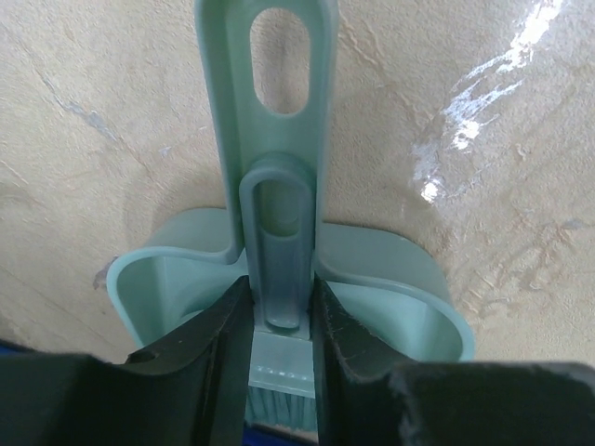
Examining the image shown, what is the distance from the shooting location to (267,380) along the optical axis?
0.572 ft

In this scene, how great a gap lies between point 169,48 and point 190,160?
0.038m

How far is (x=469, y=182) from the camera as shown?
12.1 centimetres

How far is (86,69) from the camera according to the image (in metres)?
0.122

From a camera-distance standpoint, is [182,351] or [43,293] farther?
[43,293]

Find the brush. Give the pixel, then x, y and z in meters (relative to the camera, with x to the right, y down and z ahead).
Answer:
[279, 269], at (-0.008, 0.015, 0.125)

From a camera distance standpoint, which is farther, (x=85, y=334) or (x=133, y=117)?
(x=85, y=334)

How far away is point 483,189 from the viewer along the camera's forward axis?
0.121 meters

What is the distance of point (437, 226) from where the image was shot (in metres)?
0.132

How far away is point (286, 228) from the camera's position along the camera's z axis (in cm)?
11.4

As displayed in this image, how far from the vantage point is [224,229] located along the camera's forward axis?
12.9cm

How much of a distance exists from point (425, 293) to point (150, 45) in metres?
0.117

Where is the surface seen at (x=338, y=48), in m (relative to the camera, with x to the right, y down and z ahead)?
(0.010, -0.052, 0.106)

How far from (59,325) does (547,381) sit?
248 mm

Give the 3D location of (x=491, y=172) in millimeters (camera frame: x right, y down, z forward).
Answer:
(61, -18, 118)

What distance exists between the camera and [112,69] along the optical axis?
121mm

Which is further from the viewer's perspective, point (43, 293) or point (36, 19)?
point (43, 293)

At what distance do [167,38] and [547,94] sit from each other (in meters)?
0.115
